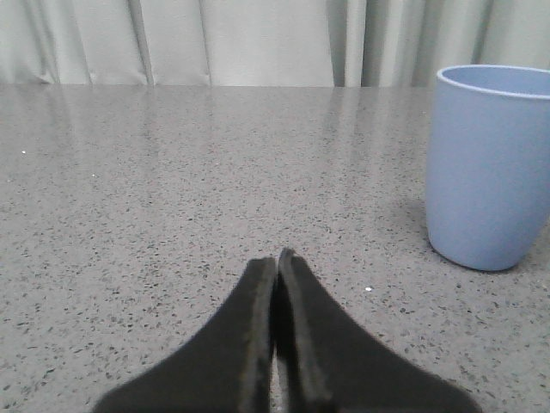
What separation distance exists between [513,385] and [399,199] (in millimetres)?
164

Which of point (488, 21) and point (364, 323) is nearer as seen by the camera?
point (364, 323)

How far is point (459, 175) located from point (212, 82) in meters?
0.50

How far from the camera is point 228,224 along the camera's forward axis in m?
0.28

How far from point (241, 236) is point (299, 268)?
171 mm

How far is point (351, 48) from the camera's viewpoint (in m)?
0.65

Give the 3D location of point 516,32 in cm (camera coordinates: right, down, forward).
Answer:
(37.2, -23.9, 65.5)

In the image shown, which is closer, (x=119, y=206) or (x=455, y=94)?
(x=455, y=94)

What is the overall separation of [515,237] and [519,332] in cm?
5.1

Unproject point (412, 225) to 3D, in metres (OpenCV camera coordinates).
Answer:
(0.093, 0.026, 0.287)

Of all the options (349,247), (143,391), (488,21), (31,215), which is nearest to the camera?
(143,391)

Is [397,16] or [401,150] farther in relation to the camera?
[397,16]

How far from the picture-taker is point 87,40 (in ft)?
2.01

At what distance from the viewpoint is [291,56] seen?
0.64 meters

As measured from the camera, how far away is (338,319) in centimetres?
7.8

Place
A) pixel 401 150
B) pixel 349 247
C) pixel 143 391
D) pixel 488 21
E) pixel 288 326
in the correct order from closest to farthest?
pixel 143 391 < pixel 288 326 < pixel 349 247 < pixel 401 150 < pixel 488 21

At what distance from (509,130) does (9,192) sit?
33.5 centimetres

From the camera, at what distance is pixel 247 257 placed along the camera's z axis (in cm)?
25.0

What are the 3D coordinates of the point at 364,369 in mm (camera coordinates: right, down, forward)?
(13, 27, 62)

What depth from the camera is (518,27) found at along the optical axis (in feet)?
2.14

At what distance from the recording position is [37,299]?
0.21m

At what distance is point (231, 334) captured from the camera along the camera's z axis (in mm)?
73

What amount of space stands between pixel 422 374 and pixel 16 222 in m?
0.29
